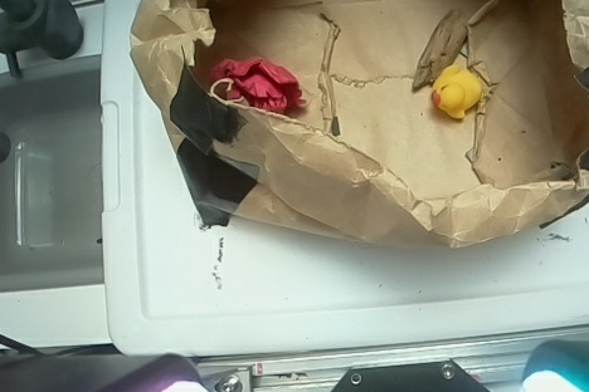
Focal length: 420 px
The arm sets a ruler down so it separates the red crumpled paper wad from the yellow duck. Which side of the ruler is the red crumpled paper wad on in the image, left or right? Answer: left
A person stands in front of the camera, facing it. Which of their hands, right or left, is nearer to the yellow duck? Answer: left
